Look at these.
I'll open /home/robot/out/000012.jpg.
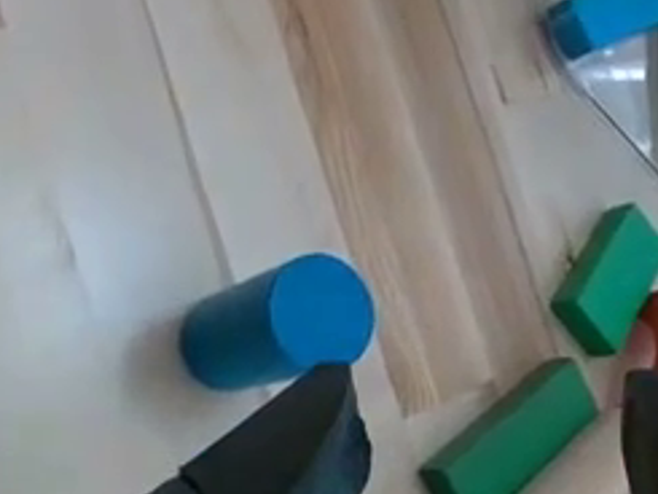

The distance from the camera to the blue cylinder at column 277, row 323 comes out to 208mm.
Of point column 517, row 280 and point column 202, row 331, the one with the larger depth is point column 517, row 280.
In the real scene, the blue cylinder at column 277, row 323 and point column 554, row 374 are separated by 145mm, point to point.
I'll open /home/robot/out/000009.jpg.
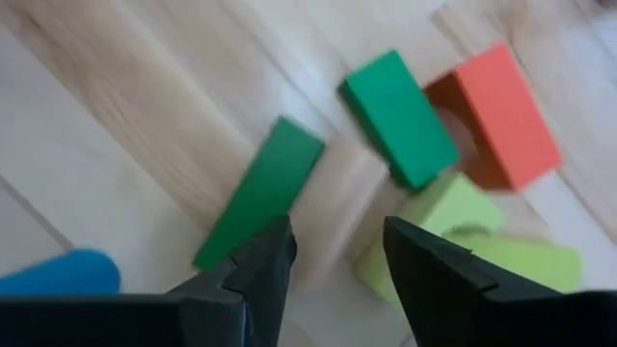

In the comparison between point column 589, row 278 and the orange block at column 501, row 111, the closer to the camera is the orange block at column 501, row 111.
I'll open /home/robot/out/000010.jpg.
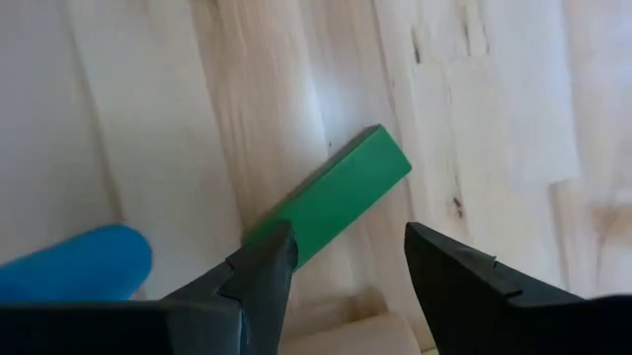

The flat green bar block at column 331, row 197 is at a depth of 129mm.
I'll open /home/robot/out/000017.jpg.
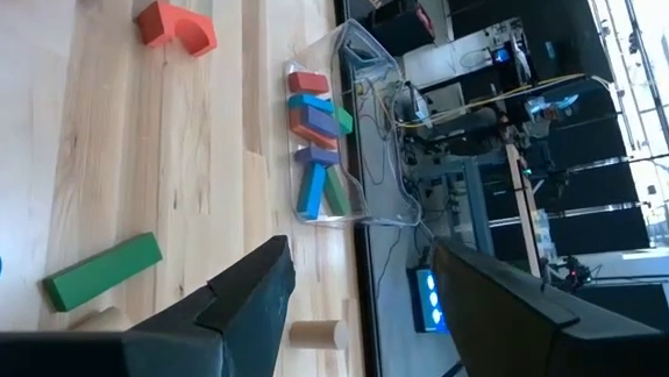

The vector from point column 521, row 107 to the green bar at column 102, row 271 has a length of 3191mm.
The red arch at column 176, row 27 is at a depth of 345mm.
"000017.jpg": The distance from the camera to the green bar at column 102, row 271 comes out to 258mm.
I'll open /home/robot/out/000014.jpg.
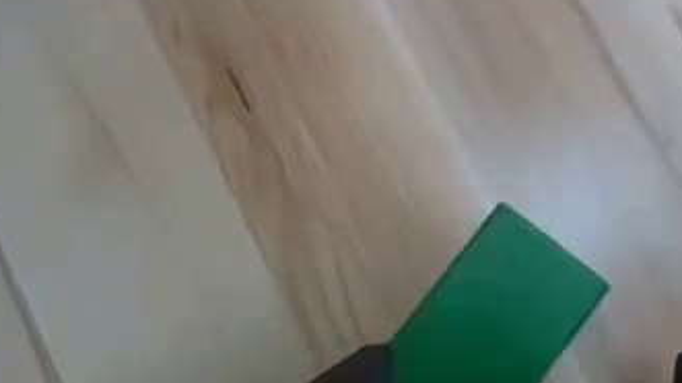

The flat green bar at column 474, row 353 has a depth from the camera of 107mm.
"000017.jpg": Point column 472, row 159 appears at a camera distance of 3133mm.
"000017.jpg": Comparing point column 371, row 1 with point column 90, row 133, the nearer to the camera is point column 90, row 133.
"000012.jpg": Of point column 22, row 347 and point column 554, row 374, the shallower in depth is point column 22, row 347.
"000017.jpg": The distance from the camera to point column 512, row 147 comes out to 2967mm.
